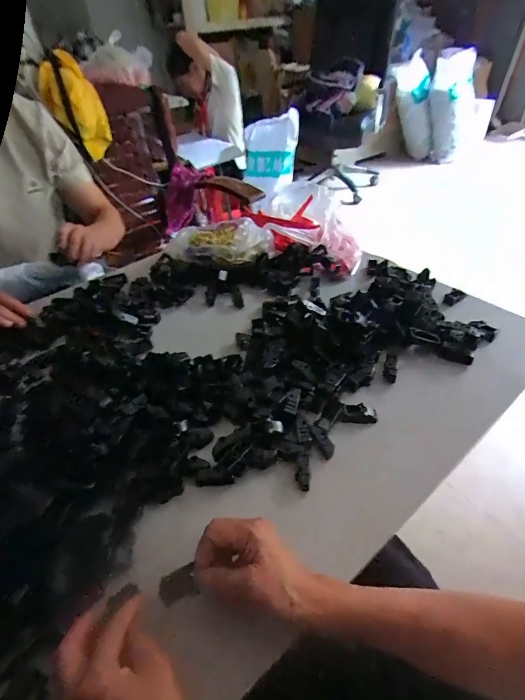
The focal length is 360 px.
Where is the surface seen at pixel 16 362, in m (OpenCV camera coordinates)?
(-0.422, 0.021, 0.623)

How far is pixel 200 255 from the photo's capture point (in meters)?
0.760

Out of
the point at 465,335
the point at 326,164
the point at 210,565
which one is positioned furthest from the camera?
the point at 326,164

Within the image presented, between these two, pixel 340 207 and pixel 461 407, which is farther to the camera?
pixel 340 207

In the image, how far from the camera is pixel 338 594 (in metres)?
0.325

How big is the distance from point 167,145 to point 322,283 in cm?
126.1

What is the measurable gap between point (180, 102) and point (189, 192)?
0.436 meters

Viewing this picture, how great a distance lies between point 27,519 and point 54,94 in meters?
1.426

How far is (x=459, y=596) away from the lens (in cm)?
33.1

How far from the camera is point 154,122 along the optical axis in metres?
1.489

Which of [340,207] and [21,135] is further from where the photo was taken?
[340,207]

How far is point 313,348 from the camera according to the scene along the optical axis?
53.9 centimetres

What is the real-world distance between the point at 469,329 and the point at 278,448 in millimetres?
374

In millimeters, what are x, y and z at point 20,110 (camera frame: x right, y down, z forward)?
(-551, -545, 826)

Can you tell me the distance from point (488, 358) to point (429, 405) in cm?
14.0

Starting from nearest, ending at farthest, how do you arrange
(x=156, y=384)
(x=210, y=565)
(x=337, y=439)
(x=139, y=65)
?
(x=210, y=565) < (x=337, y=439) < (x=156, y=384) < (x=139, y=65)

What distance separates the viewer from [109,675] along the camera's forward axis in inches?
10.88

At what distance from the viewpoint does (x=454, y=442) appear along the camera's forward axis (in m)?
0.464

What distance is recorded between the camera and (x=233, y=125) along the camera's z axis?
1.878 metres

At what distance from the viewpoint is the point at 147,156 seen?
153.5cm

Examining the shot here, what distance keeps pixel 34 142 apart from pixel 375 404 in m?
0.938

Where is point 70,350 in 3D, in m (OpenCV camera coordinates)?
(-0.333, 0.001, 0.628)

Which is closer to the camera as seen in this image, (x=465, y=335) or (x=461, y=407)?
(x=461, y=407)
